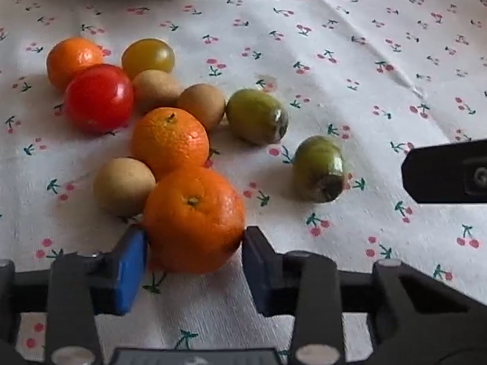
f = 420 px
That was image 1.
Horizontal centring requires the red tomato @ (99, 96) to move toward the right.
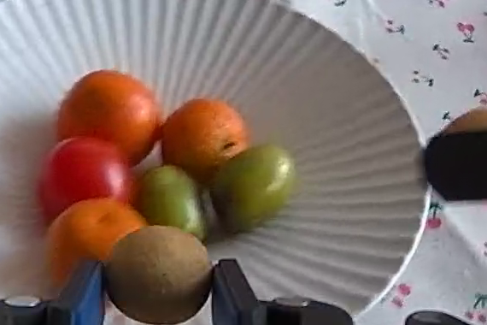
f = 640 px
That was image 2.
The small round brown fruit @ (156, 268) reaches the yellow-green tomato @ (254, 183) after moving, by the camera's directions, 0.036 meters to the right, 0.010 meters up and 0.093 meters forward.
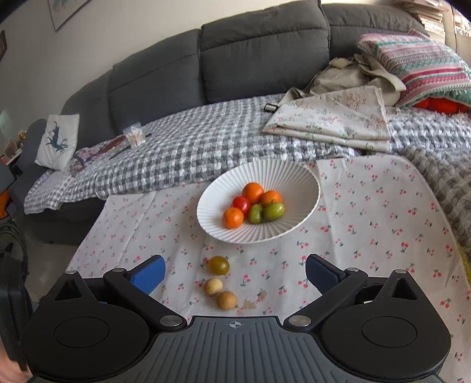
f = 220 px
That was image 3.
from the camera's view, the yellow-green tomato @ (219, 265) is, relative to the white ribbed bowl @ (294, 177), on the left.
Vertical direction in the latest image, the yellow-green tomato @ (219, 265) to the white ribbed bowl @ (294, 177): up.
